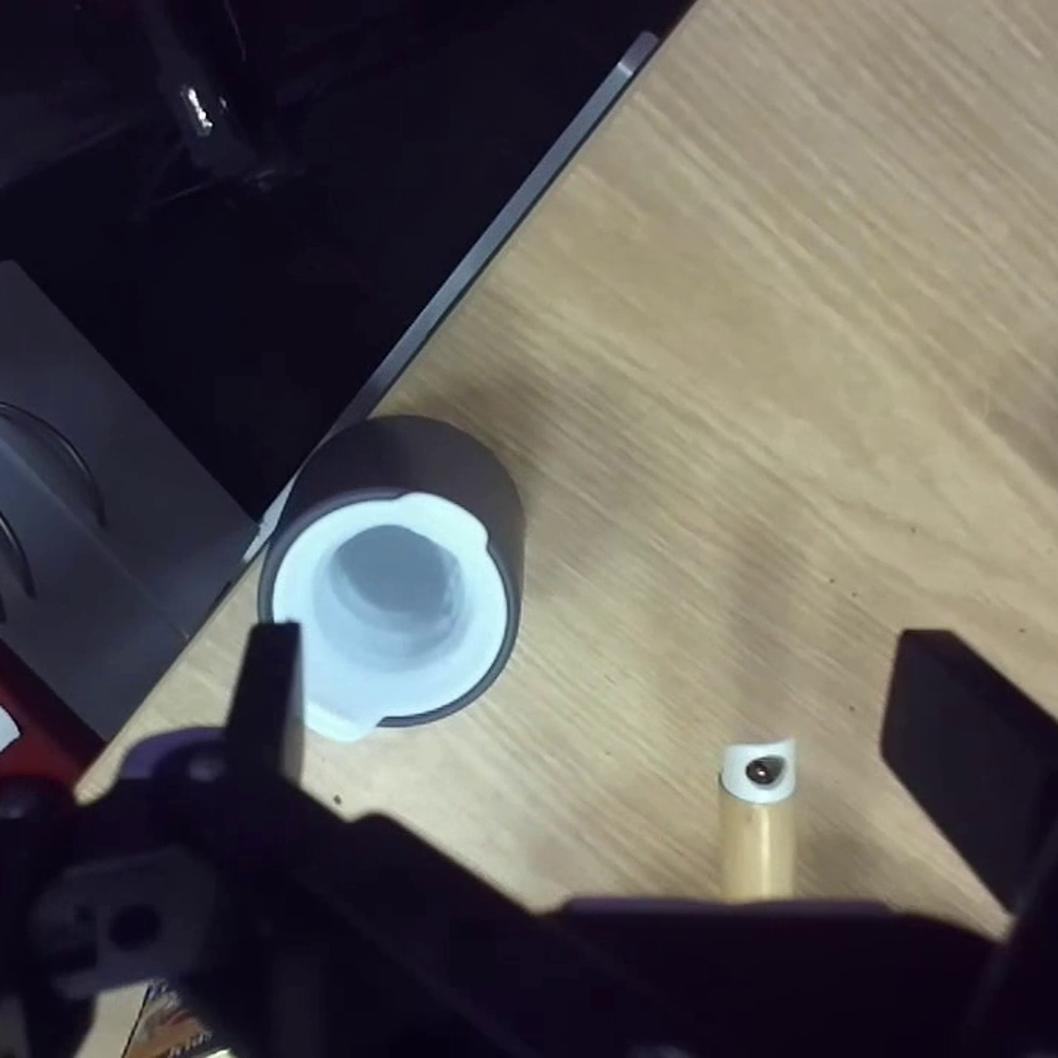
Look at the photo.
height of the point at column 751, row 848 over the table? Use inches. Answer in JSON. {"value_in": 3.7}
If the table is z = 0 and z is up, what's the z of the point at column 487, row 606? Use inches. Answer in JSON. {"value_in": 2.8}
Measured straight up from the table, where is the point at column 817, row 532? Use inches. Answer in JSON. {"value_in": 0.0}
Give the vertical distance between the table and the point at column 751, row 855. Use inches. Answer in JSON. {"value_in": 3.7}
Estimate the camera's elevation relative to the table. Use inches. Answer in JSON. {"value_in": 16.1}
